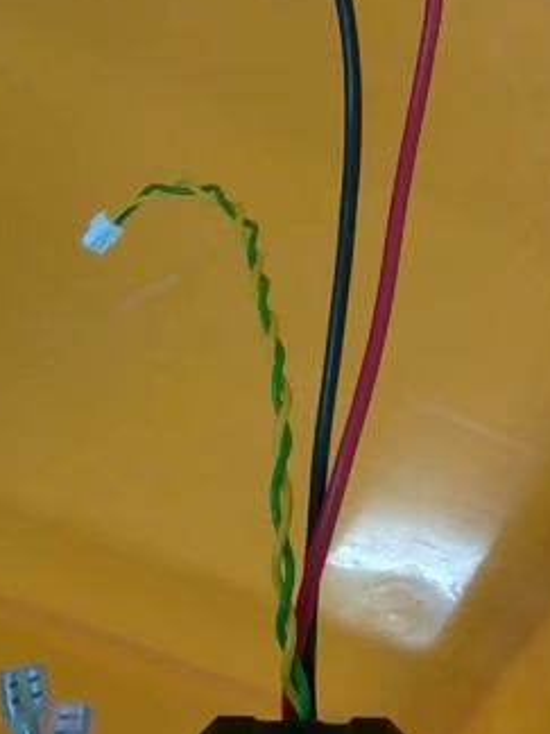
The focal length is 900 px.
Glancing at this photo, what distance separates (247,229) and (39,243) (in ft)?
0.19

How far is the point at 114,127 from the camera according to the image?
23.1 cm

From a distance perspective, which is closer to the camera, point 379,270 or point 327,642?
point 379,270

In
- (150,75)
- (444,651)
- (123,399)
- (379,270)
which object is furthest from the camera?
(444,651)

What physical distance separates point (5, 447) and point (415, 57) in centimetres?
17.2

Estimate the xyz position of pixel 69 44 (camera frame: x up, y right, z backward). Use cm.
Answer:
(8.1, -5.2, -22.1)

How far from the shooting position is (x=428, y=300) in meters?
0.25

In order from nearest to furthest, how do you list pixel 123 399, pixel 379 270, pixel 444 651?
pixel 379 270, pixel 123 399, pixel 444 651

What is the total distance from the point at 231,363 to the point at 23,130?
87mm

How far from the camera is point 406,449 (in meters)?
0.28

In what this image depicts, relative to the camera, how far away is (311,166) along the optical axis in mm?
233

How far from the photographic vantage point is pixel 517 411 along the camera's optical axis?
0.27 metres

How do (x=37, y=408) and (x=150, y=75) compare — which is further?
(x=37, y=408)

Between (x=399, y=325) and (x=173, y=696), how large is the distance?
0.16 m

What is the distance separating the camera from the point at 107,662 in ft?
1.06

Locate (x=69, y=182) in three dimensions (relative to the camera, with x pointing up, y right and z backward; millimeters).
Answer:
(50, -55, -240)

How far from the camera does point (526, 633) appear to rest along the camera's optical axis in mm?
311

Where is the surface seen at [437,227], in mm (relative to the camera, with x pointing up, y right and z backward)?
(38, 44, -239)

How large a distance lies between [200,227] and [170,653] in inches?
6.50

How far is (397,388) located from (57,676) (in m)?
0.16

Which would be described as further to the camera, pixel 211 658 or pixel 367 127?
pixel 211 658

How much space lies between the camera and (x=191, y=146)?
0.23 meters

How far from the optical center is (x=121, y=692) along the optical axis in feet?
1.05
